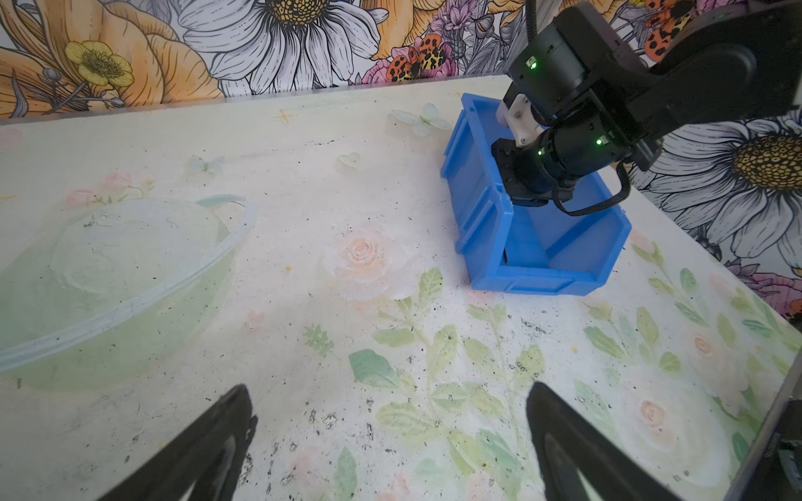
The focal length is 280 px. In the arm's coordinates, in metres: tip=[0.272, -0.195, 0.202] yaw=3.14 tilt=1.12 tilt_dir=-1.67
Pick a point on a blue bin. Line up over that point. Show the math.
Blue bin: pixel (481, 203)
Where the gripper would land: (349, 445)
Error right in the image ~ 0.124 m
Error up in the image ~ 0.205 m
Image right, in the arm's axes = (cos(yaw), sin(yaw)) = (cos(3.14), sin(3.14)) = (-1.000, 0.002)
Image up, in the arm's axes = (-sin(yaw), cos(yaw)) = (-0.002, -1.000)
Move = error right * image right + error up * image up = 0.124 * (-1.000, 0.002) + 0.205 * (-0.002, -1.000) = (-0.124, -0.205) m
Goal = tip + move = (0.272, -0.195) + (-0.124, -0.205) = (0.148, -0.400) m
Length of the move = sqrt((-0.124)**2 + (-0.205)**2) = 0.240 m
Lined up before moving (within 0.02 m)? 0.240 >= 0.02, so no
